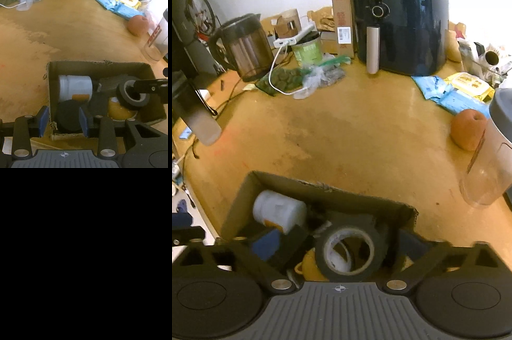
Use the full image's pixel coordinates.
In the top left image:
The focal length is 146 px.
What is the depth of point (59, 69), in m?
0.278
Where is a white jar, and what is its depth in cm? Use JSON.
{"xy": [75, 86], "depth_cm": 26.3}
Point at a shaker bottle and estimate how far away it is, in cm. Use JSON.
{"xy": [167, 33], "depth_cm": 30.9}
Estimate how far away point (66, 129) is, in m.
0.231
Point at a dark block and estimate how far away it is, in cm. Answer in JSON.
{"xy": [110, 84], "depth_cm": 31.1}
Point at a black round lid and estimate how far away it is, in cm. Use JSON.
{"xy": [68, 116], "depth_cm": 24.2}
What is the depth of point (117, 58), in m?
0.391
